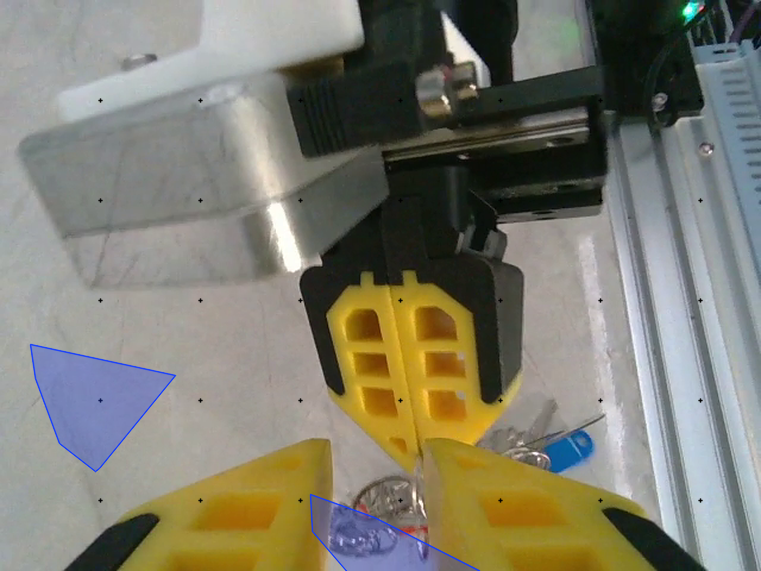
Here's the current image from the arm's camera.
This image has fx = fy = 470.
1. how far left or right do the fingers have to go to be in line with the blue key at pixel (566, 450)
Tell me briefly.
About 120mm to the right, I think.
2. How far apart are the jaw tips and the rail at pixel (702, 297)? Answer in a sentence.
It measures 321mm.
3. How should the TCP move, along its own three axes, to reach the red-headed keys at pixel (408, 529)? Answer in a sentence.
I'd say 22mm to the right, 199mm down and 132mm forward.
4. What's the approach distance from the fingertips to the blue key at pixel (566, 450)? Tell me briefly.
About 148mm, forward only.
